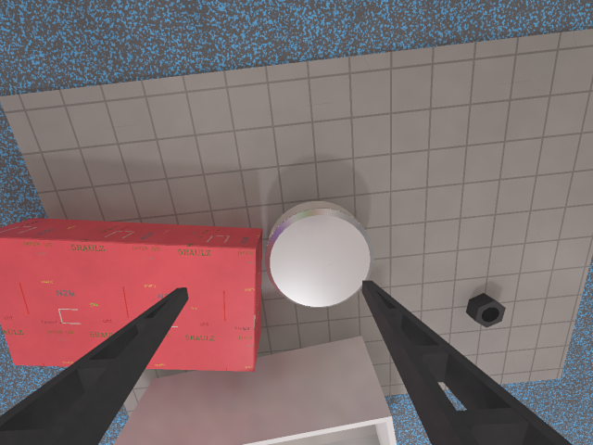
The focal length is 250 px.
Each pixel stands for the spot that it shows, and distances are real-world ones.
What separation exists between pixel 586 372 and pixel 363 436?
0.844 ft

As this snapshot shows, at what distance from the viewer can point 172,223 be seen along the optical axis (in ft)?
0.712

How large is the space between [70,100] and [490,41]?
31.3 cm

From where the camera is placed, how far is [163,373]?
0.264 m

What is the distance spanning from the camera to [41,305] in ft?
0.611

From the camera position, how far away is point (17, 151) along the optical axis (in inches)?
7.88

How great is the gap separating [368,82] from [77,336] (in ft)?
0.973

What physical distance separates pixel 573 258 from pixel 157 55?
395mm

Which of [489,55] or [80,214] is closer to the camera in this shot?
[489,55]

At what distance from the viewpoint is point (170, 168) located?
8.02 inches

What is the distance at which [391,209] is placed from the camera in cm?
21.7

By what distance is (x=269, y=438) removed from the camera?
18.4 cm

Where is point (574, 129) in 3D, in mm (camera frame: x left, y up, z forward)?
(-222, 75, 201)

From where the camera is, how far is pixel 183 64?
0.185 meters

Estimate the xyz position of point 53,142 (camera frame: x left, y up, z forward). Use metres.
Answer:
(0.190, 0.063, 0.196)
